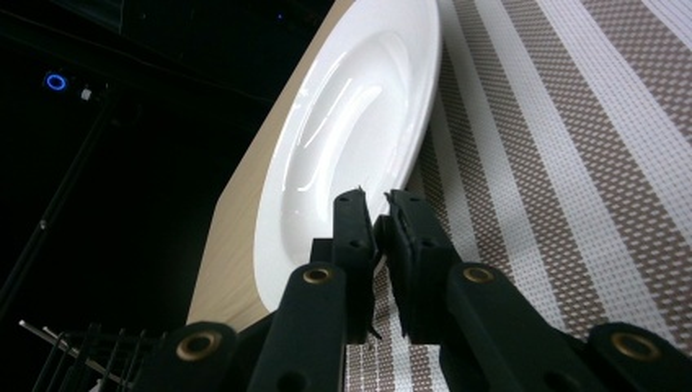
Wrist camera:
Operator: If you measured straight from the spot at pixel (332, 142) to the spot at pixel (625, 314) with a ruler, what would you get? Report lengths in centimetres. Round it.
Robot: 22
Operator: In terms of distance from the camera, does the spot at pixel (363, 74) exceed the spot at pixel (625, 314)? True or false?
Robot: true
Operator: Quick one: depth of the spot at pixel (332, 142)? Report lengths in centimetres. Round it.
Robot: 28
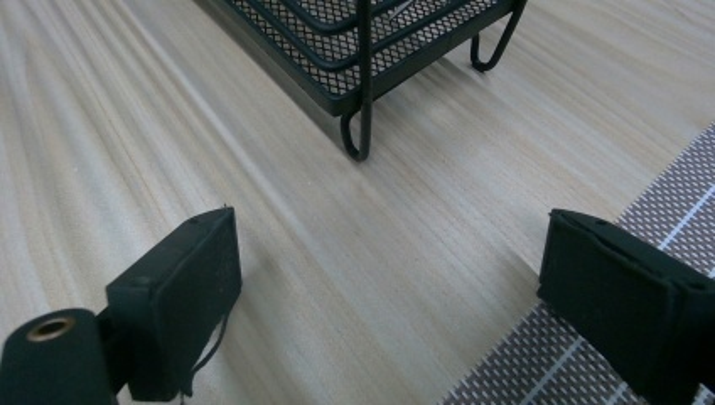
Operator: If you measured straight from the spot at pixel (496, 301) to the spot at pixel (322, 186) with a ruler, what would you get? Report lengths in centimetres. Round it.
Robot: 6
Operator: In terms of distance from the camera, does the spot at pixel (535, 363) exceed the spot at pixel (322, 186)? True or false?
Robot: false
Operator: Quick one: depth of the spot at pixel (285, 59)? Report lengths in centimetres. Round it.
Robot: 9
